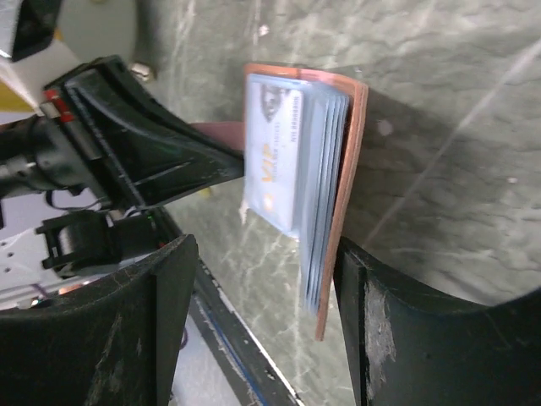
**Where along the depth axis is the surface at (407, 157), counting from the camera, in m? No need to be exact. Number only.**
0.14

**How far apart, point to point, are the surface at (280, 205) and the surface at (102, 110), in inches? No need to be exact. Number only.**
5

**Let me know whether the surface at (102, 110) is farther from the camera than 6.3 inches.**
yes

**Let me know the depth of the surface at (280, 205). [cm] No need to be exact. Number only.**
20

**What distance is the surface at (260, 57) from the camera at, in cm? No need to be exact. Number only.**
22

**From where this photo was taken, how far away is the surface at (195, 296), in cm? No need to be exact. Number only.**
44

